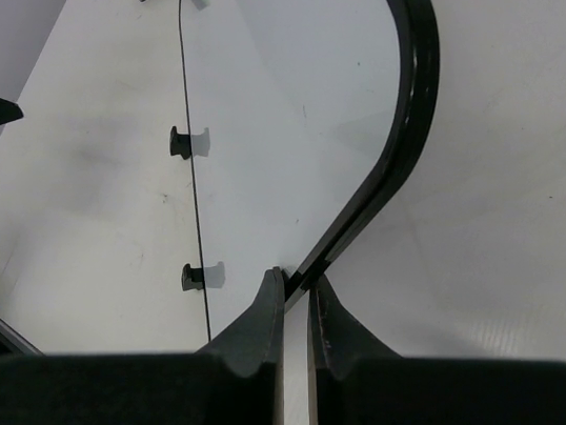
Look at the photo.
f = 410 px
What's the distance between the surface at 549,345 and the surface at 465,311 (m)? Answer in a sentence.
The distance of the surface at 549,345 from the surface at 465,311 is about 0.048 m.
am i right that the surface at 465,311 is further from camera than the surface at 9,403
yes
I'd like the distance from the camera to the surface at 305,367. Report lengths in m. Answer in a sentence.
The distance from the camera to the surface at 305,367 is 0.290 m.
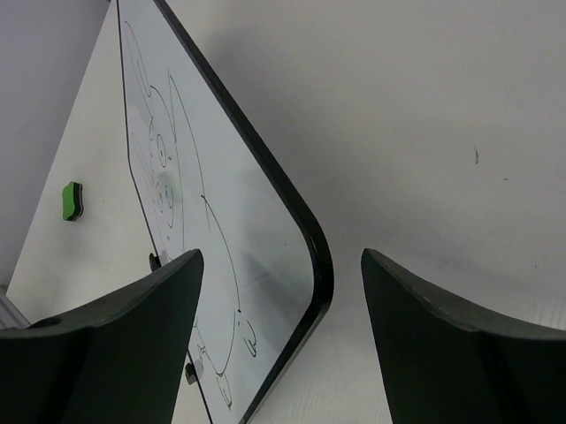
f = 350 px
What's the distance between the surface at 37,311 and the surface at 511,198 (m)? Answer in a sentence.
The distance of the surface at 37,311 from the surface at 511,198 is about 0.767 m.
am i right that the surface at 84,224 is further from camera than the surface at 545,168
yes
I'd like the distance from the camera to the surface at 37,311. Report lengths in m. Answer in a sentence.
The distance from the camera to the surface at 37,311 is 0.642 m.
